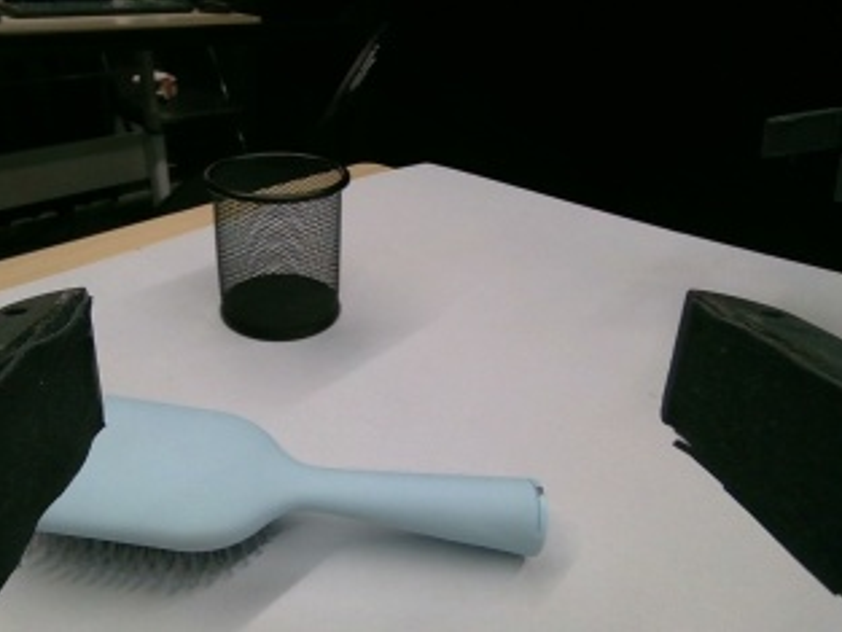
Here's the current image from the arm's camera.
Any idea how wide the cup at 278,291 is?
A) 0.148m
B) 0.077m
B
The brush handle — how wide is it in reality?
0.023m
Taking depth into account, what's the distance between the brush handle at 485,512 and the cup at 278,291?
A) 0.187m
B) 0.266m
A
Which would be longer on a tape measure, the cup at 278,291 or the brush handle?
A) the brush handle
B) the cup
B
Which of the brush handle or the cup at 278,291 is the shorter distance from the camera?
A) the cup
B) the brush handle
B
